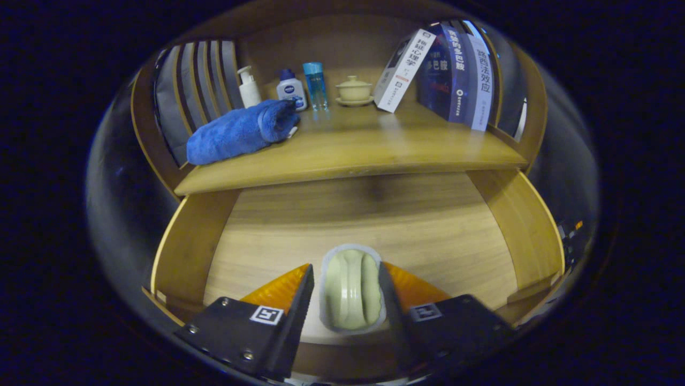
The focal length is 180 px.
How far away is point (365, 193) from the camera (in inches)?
11.93

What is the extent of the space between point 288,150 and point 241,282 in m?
0.218

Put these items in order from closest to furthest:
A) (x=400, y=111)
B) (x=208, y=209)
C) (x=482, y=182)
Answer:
(x=208, y=209), (x=482, y=182), (x=400, y=111)

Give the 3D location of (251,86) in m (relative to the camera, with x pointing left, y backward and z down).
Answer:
(0.216, -0.266, -0.295)

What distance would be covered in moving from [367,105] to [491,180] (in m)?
0.319

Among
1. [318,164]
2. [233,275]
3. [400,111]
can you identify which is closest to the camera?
[318,164]

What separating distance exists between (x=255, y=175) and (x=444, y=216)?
0.913ft

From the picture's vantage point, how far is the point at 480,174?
26.2 cm

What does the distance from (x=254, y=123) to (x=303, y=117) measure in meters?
0.167

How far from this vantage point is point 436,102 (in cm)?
27.1

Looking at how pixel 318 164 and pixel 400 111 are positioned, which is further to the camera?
pixel 400 111

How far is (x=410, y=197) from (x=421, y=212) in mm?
40

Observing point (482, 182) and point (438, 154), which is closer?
point (438, 154)

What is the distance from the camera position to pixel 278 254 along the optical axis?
0.732ft

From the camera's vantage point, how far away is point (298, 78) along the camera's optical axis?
12.61 inches

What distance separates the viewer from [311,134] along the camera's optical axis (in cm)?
23.4

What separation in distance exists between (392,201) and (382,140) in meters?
0.124

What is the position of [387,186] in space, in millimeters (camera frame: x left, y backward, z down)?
(-74, -313, -29)

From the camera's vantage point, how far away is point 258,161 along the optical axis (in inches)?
7.55

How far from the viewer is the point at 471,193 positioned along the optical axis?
28.1cm

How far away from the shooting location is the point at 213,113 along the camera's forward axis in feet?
0.758

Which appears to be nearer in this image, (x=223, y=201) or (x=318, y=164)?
(x=318, y=164)

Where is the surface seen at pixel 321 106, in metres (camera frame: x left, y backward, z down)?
(0.057, -0.343, -0.244)
